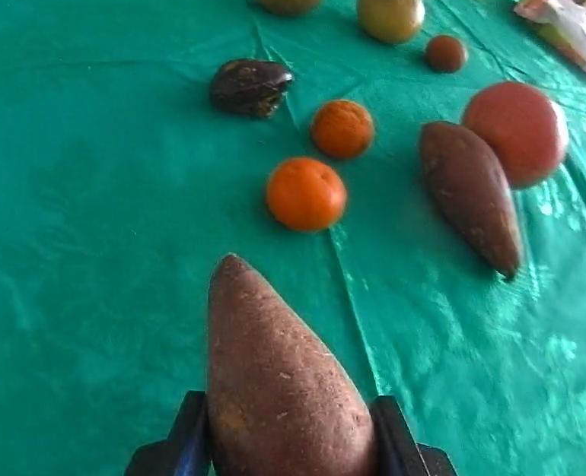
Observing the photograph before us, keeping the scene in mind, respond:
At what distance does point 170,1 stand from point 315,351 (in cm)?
27.0

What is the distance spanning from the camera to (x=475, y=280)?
0.765 feet

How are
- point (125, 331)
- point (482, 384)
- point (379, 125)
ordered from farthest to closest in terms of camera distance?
point (379, 125), point (482, 384), point (125, 331)

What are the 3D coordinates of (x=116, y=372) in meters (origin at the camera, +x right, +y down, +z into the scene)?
(-0.063, 0.047, 0.154)

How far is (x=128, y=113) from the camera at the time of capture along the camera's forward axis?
218 mm

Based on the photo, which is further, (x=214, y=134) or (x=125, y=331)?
(x=214, y=134)

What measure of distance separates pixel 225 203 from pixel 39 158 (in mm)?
89

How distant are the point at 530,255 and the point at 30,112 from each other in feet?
0.946

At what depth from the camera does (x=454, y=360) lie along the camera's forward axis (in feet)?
0.667

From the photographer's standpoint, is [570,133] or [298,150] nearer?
[298,150]

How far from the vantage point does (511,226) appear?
0.749ft

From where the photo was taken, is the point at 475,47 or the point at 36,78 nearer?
the point at 36,78

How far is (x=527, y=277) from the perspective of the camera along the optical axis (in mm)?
250

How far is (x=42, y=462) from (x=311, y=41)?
0.287 m

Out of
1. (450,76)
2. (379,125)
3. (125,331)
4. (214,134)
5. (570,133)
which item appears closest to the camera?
(125,331)

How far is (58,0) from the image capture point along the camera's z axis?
25.2 centimetres

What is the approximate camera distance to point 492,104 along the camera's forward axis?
0.816 feet

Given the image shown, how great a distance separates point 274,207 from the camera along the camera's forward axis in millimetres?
202

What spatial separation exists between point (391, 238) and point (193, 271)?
0.099 m

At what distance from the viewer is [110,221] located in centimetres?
18.5

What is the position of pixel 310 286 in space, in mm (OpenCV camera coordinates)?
(7, 20, 199)

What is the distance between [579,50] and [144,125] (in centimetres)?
52.6

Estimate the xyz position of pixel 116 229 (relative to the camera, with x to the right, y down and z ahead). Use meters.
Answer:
(-0.072, -0.005, 0.184)
